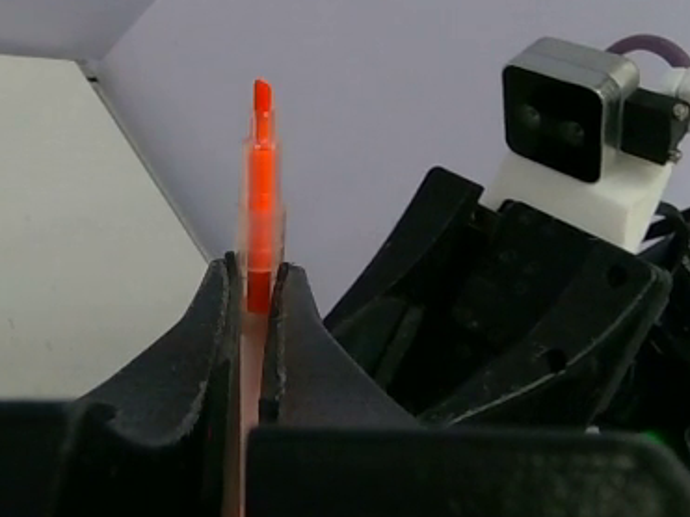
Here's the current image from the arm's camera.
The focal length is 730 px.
Operator: How far into the scene is point 248,66, counting from the camera?
Robot: 0.848 m
Operator: between point 287,23 and point 69,495 which is further from camera
Robot: point 287,23
Operator: In this picture, how far from the camera is point 82,54?
Robot: 0.880 m
Operator: Depth estimate for point 542,4, please.
Robot: 0.726 m
Operator: Please verify whether the lens is less than 0.04 m from point 177,384. Return a boolean.
Robot: false
